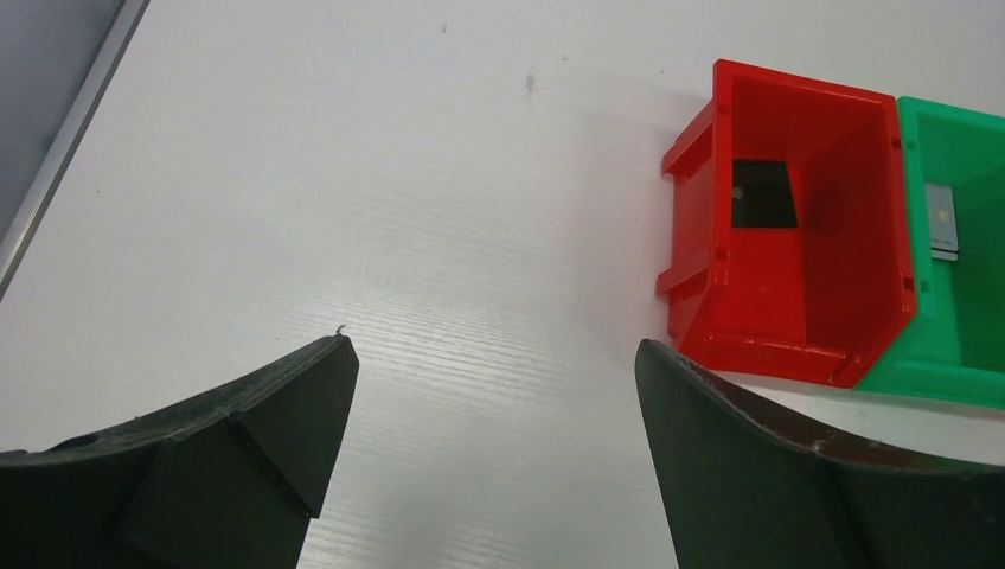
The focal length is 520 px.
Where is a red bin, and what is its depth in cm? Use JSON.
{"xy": [786, 283], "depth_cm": 35.7}
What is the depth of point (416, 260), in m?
0.33
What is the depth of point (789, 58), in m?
0.41
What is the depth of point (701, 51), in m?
0.40
